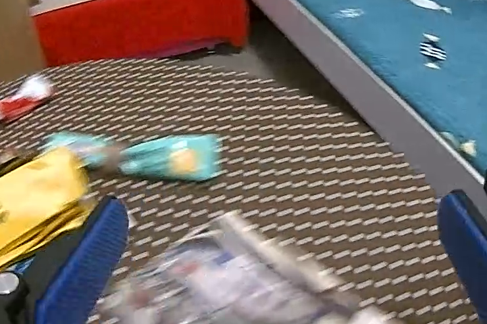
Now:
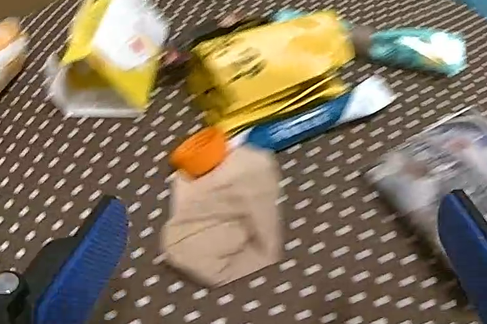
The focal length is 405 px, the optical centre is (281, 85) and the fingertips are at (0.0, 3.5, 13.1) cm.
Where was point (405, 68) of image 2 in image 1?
[161, 179]
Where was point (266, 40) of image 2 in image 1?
[7, 190]
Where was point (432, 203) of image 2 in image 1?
out of view
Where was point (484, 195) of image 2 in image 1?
[208, 322]
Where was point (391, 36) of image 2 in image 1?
[144, 149]
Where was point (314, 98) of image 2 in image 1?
[58, 233]
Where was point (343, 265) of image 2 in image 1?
out of view
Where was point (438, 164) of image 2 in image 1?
[163, 292]
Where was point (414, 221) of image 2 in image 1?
out of view
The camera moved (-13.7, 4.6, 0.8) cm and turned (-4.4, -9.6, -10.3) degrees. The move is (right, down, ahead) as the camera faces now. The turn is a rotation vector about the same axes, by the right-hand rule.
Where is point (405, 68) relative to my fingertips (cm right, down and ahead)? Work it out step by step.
Same point in image 1: (161, 179)
Lens distortion: small
With the camera's turn undone = (161, 179) rotated by (4.4, 9.6, 10.3) degrees = (221, 128)
Disparity in x = 221 - 405 = -184 px
Pixels from centre = 221 - 281 = -60 px
Depth = (focal length * move right - pixels from centre * move ahead) / disparity = (405 * (-13.7) - (-60) * 0.8) / (-184) = (-5548.5 - (-48)) / (-184) = -5500.5 / (-184) = 29.9 cm
Right of the camera ~ 9.5 cm
Down from the camera ~ -1.4 cm
Offset = (right, down, depth) - fingertips = (9.5, -1.4, 29.9) - (0.0, 3.5, 13.1) = (9.5, -4.9, 16.8) cm
Between the fingers? no
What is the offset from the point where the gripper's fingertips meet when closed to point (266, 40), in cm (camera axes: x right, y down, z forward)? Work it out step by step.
Same point in image 1: (7, 190)
Lens distortion: too large to triangulate
Depth by eye ~ 23.0 cm
Right of the camera = (x - centre x) * depth / focal length = (266 - 281) * 23.0 / 405 = -0.9 cm
Down from the camera = (y - centre y) * depth / focal length = (40 - 85) * 23.0 / 405 = -2.6 cm
Offset = (right, down, depth) - fingertips = (-0.9, -2.6, 23.0) - (0.0, 3.5, 13.1) = (-0.9, -6.1, 9.9) cm
Between the fingers? no
